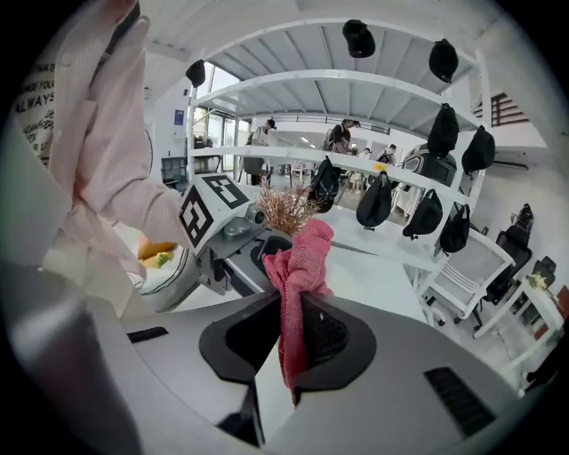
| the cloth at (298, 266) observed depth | 10.5 cm |
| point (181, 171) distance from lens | 335.6 cm |
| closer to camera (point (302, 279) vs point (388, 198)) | point (302, 279) |
